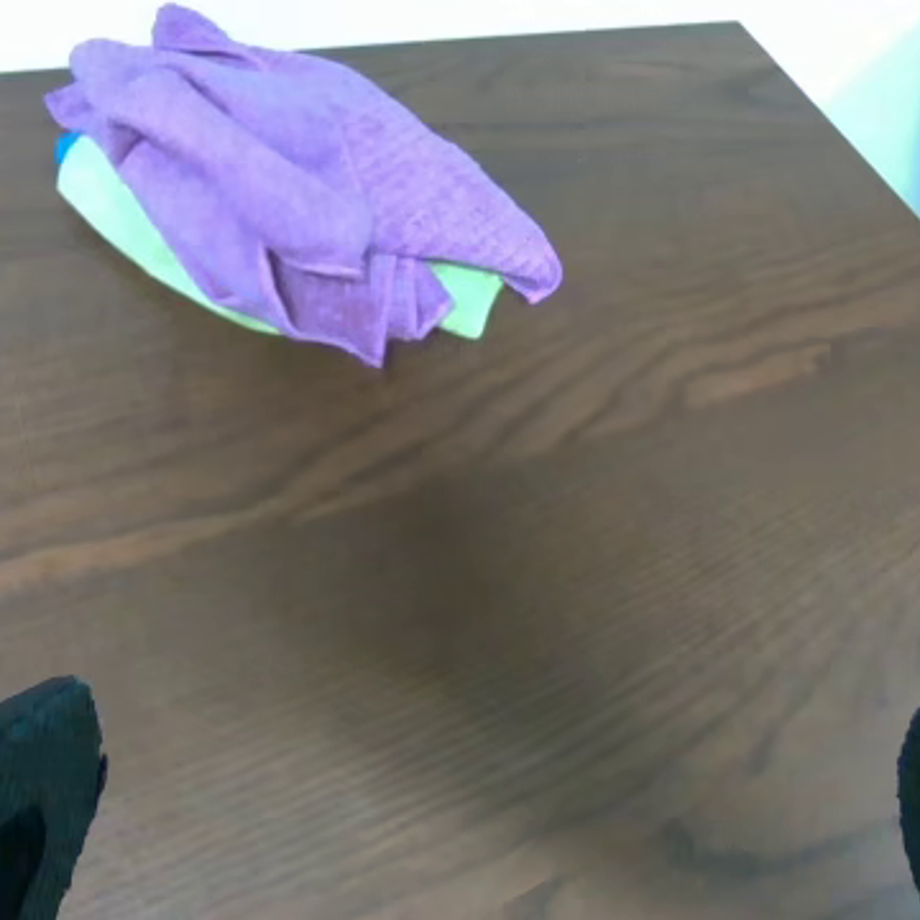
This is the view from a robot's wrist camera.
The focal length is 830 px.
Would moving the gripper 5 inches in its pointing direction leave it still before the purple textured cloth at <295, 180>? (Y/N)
Y

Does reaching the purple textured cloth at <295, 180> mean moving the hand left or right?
Left!

